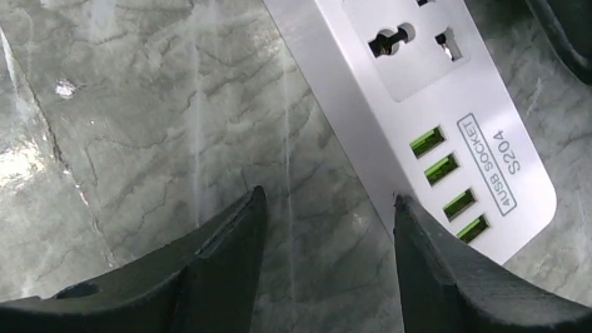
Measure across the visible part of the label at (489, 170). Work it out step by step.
Real size ≈ 3.4 cm
Endpoints: (464, 118), (510, 211)
Size in pixels = √((510 - 464)² + (211 - 118)²) = 104 px
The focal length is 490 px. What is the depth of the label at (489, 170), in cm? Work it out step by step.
Distance = focal length × real size / size in pixels = 490 × 3.4 / 104 = 16.0 cm
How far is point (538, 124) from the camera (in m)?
0.21
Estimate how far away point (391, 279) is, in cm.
17.1
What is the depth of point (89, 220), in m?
0.13
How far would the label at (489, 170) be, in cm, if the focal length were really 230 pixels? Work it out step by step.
Distance = focal length × real size / size in pixels = 230 × 3.4 / 104 = 7.5 cm
